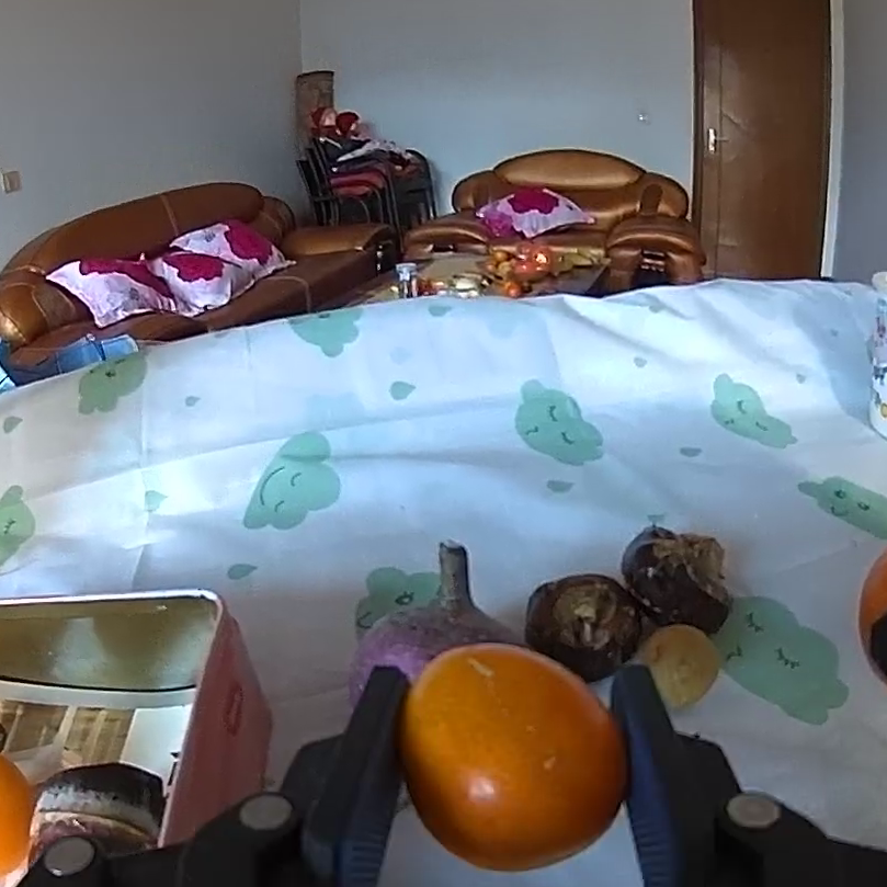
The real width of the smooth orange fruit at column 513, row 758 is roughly 3.4 cm.
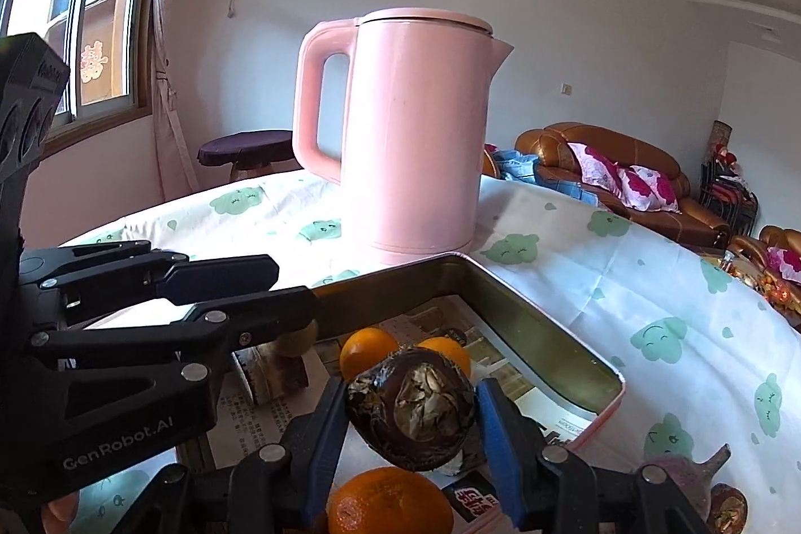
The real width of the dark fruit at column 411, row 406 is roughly 3.9 cm.
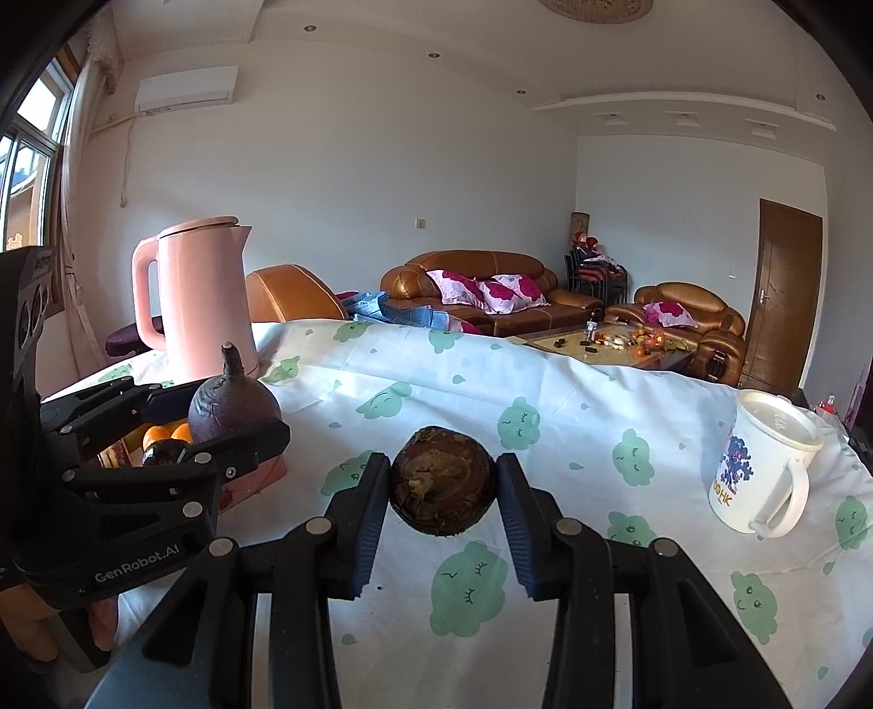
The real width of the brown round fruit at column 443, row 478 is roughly 3.6 cm.
